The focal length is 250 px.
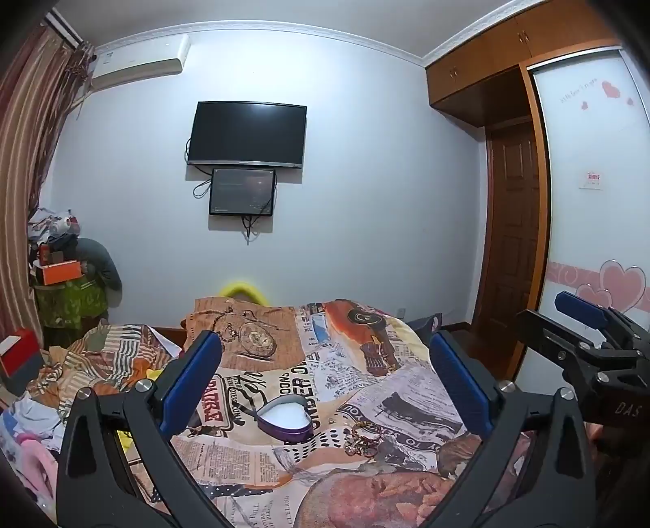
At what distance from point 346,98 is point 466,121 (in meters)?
1.262

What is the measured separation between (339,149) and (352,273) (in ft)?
2.906

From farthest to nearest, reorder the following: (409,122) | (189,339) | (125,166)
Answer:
1. (409,122)
2. (125,166)
3. (189,339)

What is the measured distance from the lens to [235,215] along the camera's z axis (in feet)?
4.728

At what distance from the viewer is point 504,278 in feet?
5.760

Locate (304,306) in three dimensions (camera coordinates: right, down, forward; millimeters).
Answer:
(-93, 196, 1079)

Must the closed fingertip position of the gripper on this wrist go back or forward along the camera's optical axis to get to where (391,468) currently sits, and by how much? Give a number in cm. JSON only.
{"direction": "forward", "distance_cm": 10.9}

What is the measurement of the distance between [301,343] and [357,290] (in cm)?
103.1

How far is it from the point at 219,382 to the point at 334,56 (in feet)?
6.982

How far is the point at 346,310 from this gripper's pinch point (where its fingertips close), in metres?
0.894

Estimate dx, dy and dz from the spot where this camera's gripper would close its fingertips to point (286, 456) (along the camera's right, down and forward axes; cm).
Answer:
(-6.3, 27.8, 17.8)

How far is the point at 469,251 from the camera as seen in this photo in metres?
2.084

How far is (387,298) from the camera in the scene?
189.4 centimetres

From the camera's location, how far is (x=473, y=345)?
1896 millimetres

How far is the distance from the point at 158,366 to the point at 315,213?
128.2cm

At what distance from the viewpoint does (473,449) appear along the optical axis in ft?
0.869

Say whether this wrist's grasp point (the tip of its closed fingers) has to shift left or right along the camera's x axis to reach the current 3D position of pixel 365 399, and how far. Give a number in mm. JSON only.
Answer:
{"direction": "right", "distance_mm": 76}

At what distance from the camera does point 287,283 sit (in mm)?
1653

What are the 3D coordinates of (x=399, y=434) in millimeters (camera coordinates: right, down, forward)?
(120, 283, 326)

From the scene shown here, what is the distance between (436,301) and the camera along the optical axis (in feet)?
6.745

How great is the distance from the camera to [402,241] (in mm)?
1847

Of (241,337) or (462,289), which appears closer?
(241,337)

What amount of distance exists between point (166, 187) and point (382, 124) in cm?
159.1

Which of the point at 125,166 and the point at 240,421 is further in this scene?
the point at 125,166

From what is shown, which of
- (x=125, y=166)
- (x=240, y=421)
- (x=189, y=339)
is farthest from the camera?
(x=125, y=166)

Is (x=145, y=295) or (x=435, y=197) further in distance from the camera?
(x=435, y=197)

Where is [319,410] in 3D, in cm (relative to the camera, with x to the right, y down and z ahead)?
(-1.3, 29.5, 43.2)
